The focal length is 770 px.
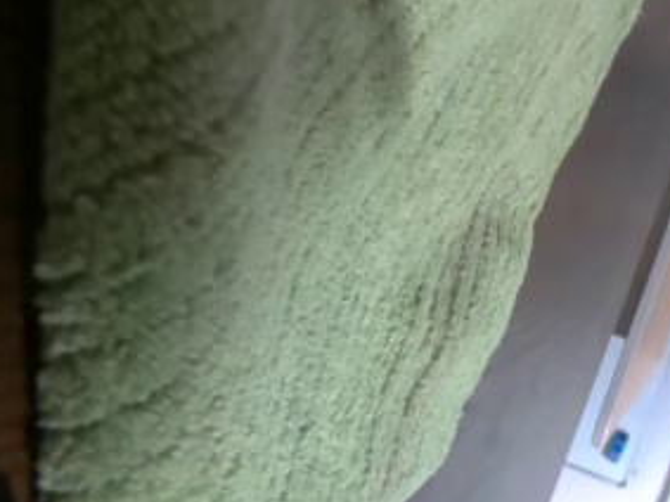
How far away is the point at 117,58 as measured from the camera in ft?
0.267

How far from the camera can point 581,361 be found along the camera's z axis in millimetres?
651

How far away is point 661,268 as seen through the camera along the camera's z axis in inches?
43.99

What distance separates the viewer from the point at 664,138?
62.7 cm

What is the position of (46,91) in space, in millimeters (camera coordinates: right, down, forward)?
(-30, -17, 83)

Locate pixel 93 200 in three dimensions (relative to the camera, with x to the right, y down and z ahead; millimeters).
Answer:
(-27, -6, 87)

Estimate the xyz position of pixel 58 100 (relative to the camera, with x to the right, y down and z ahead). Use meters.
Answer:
(-0.029, -0.016, 0.082)

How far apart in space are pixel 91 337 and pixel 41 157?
0.023 meters

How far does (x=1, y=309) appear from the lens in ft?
0.288

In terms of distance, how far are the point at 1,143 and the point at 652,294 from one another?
1161 millimetres

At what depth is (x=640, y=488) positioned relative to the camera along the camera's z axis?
334.6 cm

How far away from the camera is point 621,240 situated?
62.0cm

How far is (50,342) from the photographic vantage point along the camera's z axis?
92mm

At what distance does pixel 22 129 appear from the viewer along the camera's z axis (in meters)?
0.082
